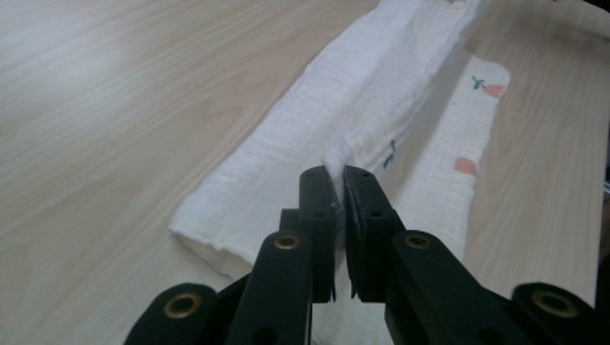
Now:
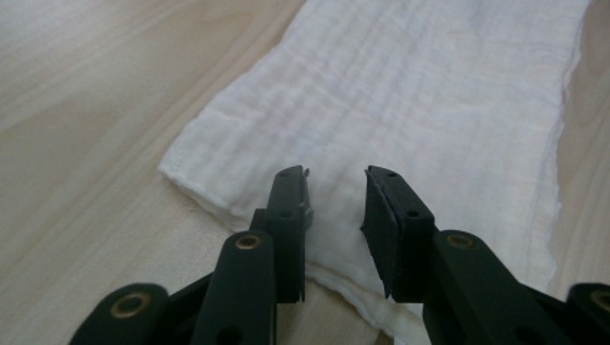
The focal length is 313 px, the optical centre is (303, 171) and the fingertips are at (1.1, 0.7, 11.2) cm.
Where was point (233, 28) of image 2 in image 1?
[227, 120]
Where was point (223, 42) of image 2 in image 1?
[220, 130]
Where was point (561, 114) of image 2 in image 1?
[474, 182]
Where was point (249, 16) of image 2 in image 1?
[240, 111]
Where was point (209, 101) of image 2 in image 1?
[207, 175]
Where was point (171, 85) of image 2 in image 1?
[180, 164]
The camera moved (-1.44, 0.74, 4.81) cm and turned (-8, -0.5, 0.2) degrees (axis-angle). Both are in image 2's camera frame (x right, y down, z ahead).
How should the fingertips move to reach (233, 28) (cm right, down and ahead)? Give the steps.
Same point in image 1: (227, 120)
Lens distortion: small
Without the rotation = (227, 120) rotated by (8, 0.5, -0.2) degrees = (227, 74)
Parallax in y = 74 − 28 = 46 px
Pixels from centre = 74 − 171 = -97 px
Depth = (focal length × move down − pixels from centre × move ahead) / parallax = (313 × 0.74 − (-97) × 4.81) / 46 = (231.62 − (-466.57)) / 46 = 698.19 / 46 = 15.2 cm
Right of the camera ≈ -3.4 cm
Down from the camera ≈ -7.1 cm
Offset = (right, down, depth) − fingertips = (-3.4, -7.1, 15.2) − (1.1, 0.7, 11.2) = (-4.5, -7.8, 4.0) cm
Between the fingers? no
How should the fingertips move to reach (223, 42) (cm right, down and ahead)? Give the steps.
Same point in image 1: (220, 130)
Lens distortion: small
Without the rotation = (220, 130) rotated by (8, 0.5, -0.2) degrees = (220, 85)
Parallax in y = 85 − 42 = 43 px
Pixels from centre = 85 − 171 = -86 px
Depth = (focal length × move down − pixels from centre × move ahead) / parallax = (313 × 0.74 − (-86) × 4.81) / 43 = (231.62 − (-413.66)) / 43 = 645.28 / 43 = 15.0 cm
Right of the camera = (x − centre x) × depth / focal length = (223 − 303) × 15.0 / 313 = -3.8 cm
Down from the camera = (y − centre y) × depth / focal length = (42 − 171) × 15.0 / 313 = -6.2 cm
Offset = (right, down, depth) − fingertips = (-3.8, -6.2, 15.0) − (1.1, 0.7, 11.2) = (-4.9, -6.9, 3.8) cm
Between the fingers? no
